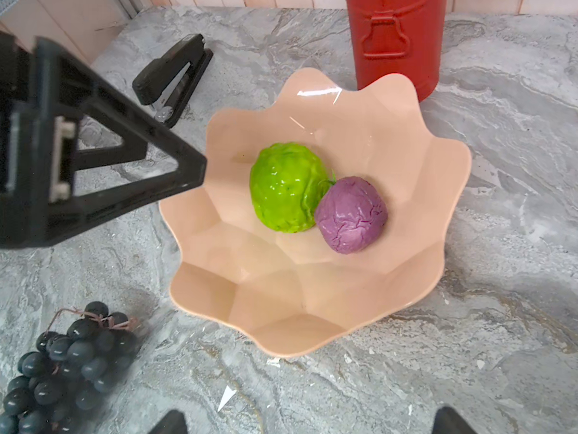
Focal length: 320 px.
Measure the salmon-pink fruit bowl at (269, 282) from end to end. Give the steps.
Real span ≈ 23.8 cm
Endpoints: (173, 278), (450, 139)
Span in pixels = √((450 − 173)² + (278 − 139)²) = 310 px
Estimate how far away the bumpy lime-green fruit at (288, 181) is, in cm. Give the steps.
Real span ≈ 7.2 cm
Endpoints: (269, 227), (304, 146)
Span in pixels = √((304 − 269)² + (227 − 146)²) = 88 px
Depth = focal length × real span ÷ span in pixels = 320 × 7.2 ÷ 88 = 26.2 cm
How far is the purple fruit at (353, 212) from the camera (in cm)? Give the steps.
Real span ≈ 5.4 cm
Endpoints: (322, 235), (379, 194)
Span in pixels = √((379 − 322)² + (235 − 194)²) = 70 px
Depth = focal length × real span ÷ span in pixels = 320 × 5.4 ÷ 70 = 24.7 cm
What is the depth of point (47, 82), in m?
0.103
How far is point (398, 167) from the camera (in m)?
0.285
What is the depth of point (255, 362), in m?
0.272
